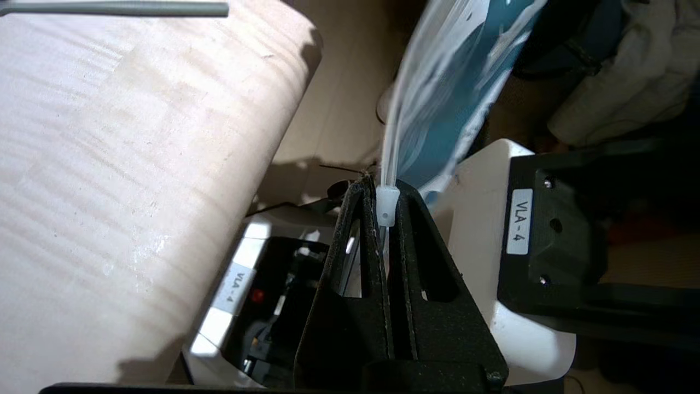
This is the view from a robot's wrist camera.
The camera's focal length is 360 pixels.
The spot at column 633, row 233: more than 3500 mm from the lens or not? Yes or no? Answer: no
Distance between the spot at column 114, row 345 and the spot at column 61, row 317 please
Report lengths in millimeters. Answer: 33 mm
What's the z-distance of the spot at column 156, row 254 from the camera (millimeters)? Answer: 237 mm
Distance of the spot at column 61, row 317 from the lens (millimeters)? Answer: 205 mm
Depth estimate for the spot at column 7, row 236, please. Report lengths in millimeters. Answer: 206 mm
